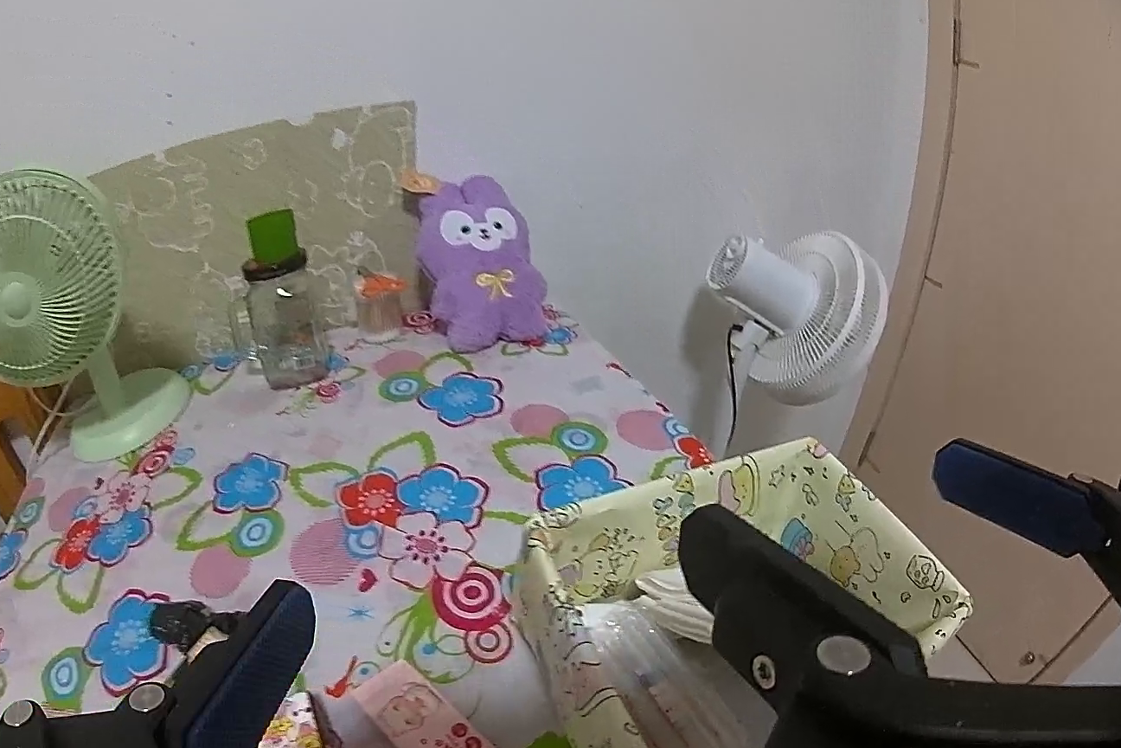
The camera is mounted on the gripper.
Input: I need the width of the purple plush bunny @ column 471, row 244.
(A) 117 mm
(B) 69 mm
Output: (A) 117 mm
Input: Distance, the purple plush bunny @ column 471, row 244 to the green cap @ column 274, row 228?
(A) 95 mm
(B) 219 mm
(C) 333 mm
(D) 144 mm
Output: (B) 219 mm
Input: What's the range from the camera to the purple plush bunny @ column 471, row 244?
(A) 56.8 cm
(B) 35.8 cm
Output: (A) 56.8 cm
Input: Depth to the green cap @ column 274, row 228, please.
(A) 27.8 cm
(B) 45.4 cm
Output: (B) 45.4 cm
